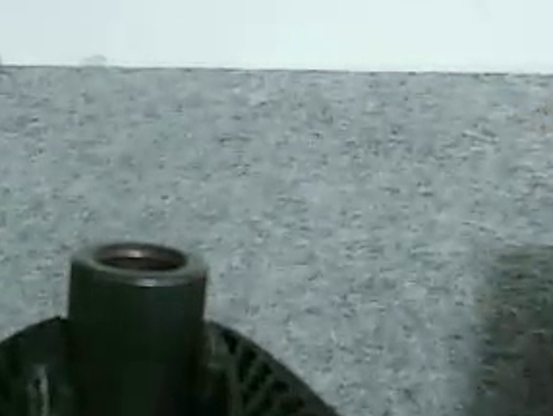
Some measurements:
Of the two, point <265, 18> and point <111, 331>, which one is farther back? point <265, 18>
Who's closer to the camera, point <10, 250> or point <219, 372>? point <219, 372>
Quick sanity check: the black cylindrical sleeve at <136, 297> more than 5.5 centimetres out from the camera? yep
Say which is more distant from the camera: point <410, 70> or point <134, 208>. point <410, 70>
Quick one: depth of point <39, 4>, in centimetres? Digits only. 45
The black cylindrical sleeve at <136, 297> from point <410, 70>, distance, in centimetres? Digits only. 35
